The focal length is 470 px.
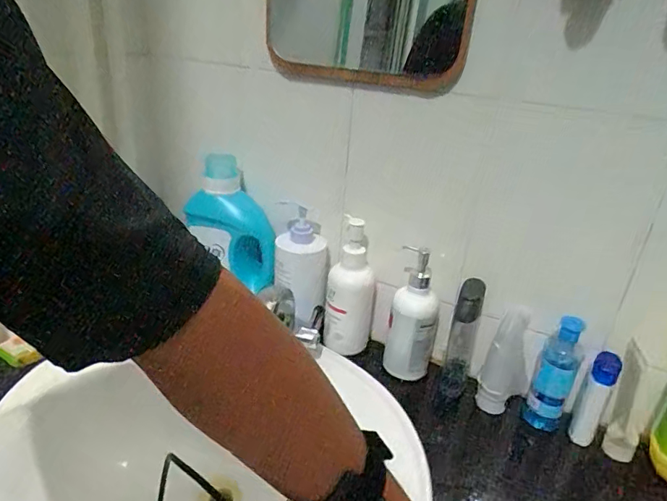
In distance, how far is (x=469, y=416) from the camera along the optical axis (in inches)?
26.05

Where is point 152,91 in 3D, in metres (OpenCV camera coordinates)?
(-0.300, -0.263, 0.773)

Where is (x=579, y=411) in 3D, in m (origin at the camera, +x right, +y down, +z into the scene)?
(0.317, 0.207, 0.601)

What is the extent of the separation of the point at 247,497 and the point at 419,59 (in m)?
0.600

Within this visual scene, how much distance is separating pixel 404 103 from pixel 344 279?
10.27 inches

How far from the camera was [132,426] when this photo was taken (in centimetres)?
63.7

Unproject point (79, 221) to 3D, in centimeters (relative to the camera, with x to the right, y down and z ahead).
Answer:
(-15.5, -1.8, 28.5)

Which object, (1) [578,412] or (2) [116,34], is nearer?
(1) [578,412]

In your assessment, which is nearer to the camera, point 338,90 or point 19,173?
point 19,173

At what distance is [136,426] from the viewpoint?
0.638 m

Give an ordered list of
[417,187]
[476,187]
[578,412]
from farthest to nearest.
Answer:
[417,187] → [476,187] → [578,412]

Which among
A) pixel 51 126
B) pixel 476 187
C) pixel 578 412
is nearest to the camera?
pixel 51 126

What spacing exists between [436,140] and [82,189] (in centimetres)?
49.4

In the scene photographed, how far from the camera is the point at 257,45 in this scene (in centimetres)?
72.4

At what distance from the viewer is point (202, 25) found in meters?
0.741

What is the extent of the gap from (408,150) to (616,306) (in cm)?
35.8

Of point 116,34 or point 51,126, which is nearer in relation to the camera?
point 51,126

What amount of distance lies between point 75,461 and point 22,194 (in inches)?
18.47

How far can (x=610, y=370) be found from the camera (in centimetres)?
57.4

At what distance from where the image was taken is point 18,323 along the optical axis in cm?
29.6

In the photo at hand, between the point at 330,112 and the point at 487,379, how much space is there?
1.439 feet

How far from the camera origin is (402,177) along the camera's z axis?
79.5cm

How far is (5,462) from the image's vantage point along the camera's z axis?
1.655 feet
